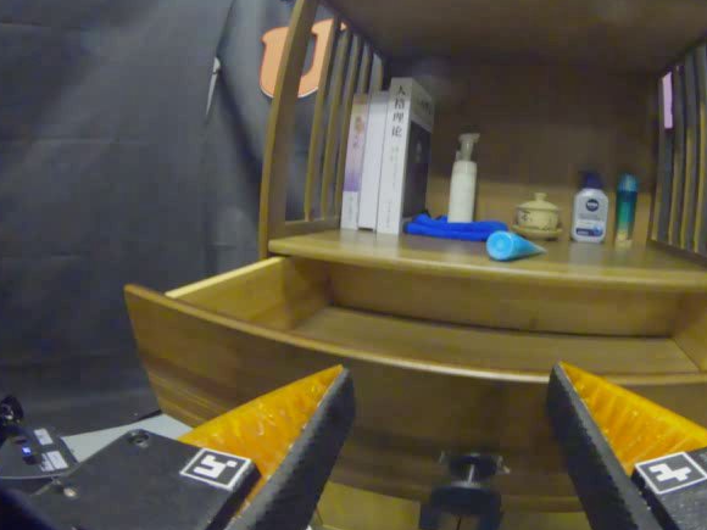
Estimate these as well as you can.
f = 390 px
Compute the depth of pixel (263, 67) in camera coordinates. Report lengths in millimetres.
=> Around 1085 mm
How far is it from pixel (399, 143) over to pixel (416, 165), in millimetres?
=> Around 70 mm
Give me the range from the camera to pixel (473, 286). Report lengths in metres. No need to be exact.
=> Around 0.44 m
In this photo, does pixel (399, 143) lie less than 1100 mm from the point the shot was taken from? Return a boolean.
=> True
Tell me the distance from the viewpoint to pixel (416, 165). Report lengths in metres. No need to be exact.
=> Around 0.59 m
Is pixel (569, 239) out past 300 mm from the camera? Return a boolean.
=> True
